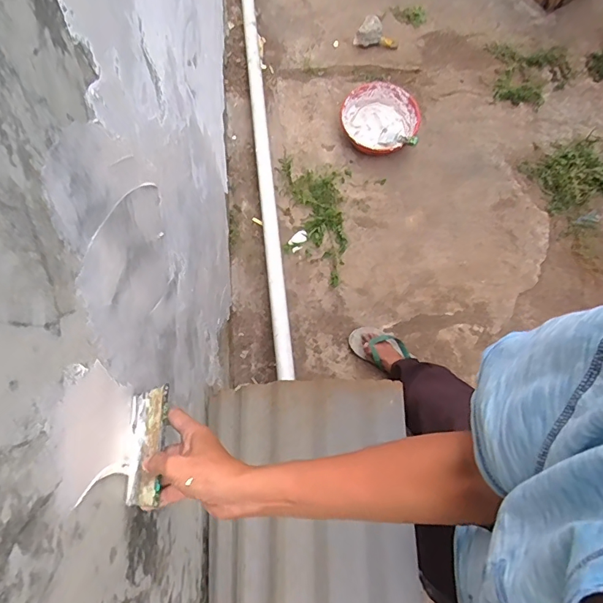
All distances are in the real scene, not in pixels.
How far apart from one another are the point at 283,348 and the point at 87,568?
33.53 inches

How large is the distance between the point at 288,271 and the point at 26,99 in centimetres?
110.9

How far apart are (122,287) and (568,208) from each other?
1533mm

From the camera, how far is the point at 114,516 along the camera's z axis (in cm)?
46.2

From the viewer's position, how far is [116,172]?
53.2 cm

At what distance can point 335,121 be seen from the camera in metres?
1.581

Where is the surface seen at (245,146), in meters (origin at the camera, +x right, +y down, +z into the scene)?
(-0.199, -0.550, 1.573)

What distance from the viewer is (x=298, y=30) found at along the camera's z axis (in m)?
1.773

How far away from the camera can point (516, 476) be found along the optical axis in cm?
28.8

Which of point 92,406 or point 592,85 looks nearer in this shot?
point 92,406

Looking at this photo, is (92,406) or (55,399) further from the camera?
(92,406)

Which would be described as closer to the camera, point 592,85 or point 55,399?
point 55,399

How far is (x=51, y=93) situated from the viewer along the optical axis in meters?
0.393

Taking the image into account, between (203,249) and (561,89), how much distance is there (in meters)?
1.551

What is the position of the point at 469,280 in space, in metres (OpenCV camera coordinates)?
(0.542, -0.068, 1.436)

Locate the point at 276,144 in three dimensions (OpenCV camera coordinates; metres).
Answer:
(-0.089, -0.562, 1.594)

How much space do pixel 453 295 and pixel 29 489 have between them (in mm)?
1309

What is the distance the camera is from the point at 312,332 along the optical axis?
138.8 centimetres

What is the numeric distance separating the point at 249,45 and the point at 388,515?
1.663 metres

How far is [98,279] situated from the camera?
1.517ft

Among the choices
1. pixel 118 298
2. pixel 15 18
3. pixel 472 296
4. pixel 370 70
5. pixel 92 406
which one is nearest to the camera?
pixel 15 18

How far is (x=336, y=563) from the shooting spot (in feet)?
2.106

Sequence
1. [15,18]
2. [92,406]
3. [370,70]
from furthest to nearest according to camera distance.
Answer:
1. [370,70]
2. [92,406]
3. [15,18]
